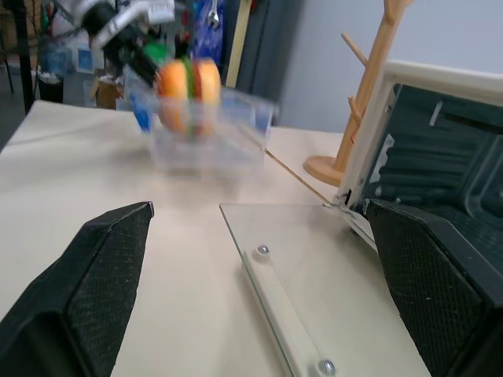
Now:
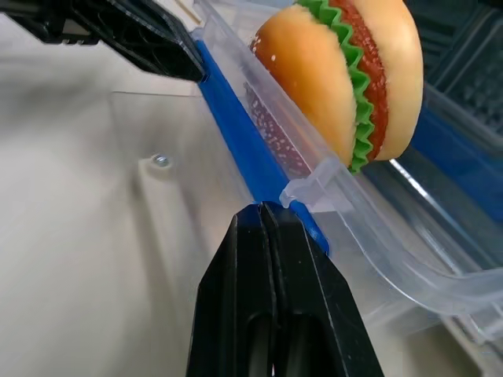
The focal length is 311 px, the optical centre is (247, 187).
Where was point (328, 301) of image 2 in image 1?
on the gripper
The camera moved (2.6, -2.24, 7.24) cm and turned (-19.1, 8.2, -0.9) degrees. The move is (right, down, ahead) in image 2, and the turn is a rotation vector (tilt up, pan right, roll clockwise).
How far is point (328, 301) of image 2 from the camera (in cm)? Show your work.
Match in image 1: it moves with the camera, so can't triangulate
Depth by eye ≈ 5.8 cm
